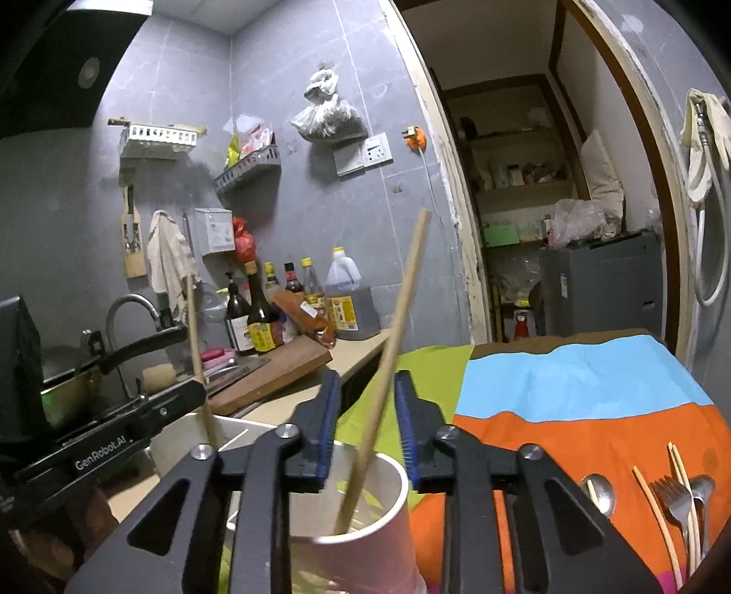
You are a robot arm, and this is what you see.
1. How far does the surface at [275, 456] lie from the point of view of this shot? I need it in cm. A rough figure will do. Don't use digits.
Seven centimetres.
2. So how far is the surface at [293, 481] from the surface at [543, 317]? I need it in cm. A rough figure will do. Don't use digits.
One hundred sixty-four centimetres.
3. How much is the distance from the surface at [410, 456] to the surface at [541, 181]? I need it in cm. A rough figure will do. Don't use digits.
Two hundred five centimetres.
